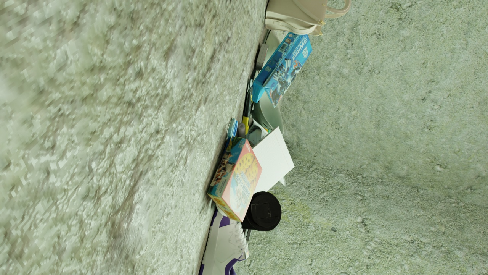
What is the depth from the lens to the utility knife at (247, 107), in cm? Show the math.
Edges: (250, 78), (244, 137)
True size parallel to the image plane ≈ 15.6 cm
Size in the image = √((250 - 244)² + (137 - 78)²) = 59 px
Focal length ≈ 350 px
Depth = focal length · true size / size in the image = 350 · 15.6 / 59 = 92.5 cm
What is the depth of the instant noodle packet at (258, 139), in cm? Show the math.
Edges: (248, 133), (286, 186)
True size parallel to the image plane ≈ 20.7 cm
Size in the image = √((286 - 248)² + (186 - 133)²) = 65 px
Depth = focal length · true size / size in the image = 350 · 20.7 / 65 = 111.5 cm
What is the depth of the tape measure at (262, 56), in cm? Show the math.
Edges: (265, 44), (257, 70)
True size parallel to the image plane ≈ 7.2 cm
Size in the image = √((265 - 257)² + (70 - 44)²) = 27 px
Depth = focal length · true size / size in the image = 350 · 7.2 / 27 = 93.3 cm
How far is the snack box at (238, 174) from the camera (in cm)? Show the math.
Edges: (249, 143), (223, 212)
True size parallel to the image plane ≈ 16.6 cm
Size in the image = √((249 - 223)² + (212 - 143)²) = 74 px
Depth = focal length · true size / size in the image = 350 · 16.6 / 74 = 78.5 cm
